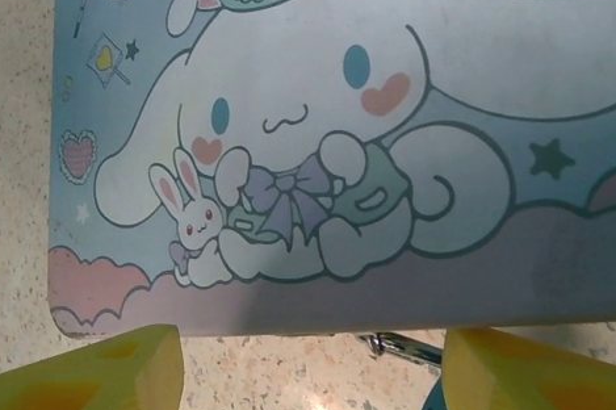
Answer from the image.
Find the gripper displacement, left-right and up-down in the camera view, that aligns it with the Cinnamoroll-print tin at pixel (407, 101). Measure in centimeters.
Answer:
Right: 1.6cm, up: 4.3cm
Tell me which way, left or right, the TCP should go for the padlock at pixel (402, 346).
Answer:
Right
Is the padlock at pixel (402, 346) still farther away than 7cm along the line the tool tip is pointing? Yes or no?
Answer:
No
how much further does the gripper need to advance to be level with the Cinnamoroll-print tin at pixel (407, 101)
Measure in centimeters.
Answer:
Approximately 1.3cm
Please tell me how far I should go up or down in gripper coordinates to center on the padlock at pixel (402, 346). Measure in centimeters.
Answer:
Down: 4.7cm
